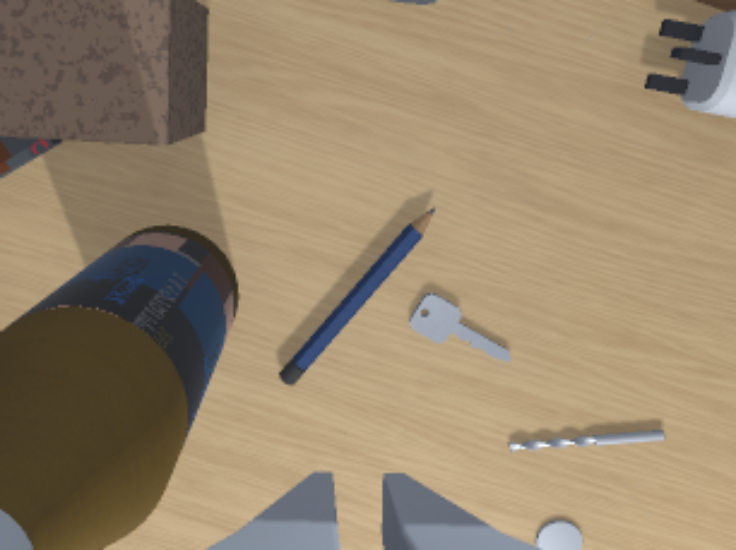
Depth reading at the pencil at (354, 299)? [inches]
12.0 in

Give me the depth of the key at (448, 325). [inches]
12.4 in

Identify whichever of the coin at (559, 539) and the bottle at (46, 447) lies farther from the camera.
the coin

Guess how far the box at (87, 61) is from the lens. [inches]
8.2 in

